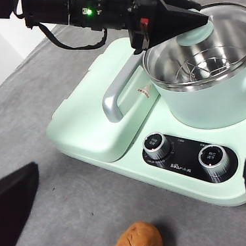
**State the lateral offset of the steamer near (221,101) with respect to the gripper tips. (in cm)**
right 9.7 cm

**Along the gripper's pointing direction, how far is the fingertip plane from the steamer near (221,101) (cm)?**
about 22.7 cm

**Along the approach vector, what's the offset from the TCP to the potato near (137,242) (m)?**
about 0.159 m

